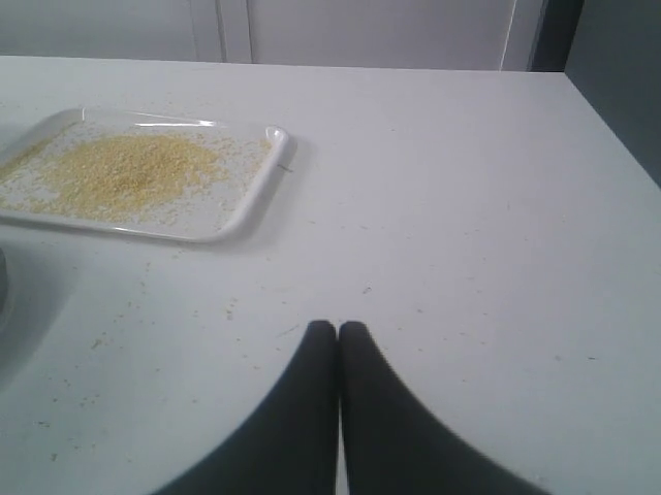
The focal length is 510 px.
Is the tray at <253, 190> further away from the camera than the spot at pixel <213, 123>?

no

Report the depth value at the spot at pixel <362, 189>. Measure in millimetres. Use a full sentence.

The spot at pixel <362, 189> sits 446 millimetres from the camera.

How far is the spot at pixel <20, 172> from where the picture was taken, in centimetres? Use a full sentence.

In camera coordinates, the spot at pixel <20, 172> has a depth of 45.8 centimetres.

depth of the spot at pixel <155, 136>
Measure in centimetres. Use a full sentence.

The camera is separated from the spot at pixel <155, 136> by 51.4 centimetres.

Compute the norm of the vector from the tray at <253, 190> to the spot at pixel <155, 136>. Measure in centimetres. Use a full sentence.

Measured in 3D, the distance from the tray at <253, 190> to the spot at pixel <155, 136> is 14.8 centimetres.

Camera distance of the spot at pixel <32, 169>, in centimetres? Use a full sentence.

In camera coordinates, the spot at pixel <32, 169> has a depth of 46.1 centimetres.

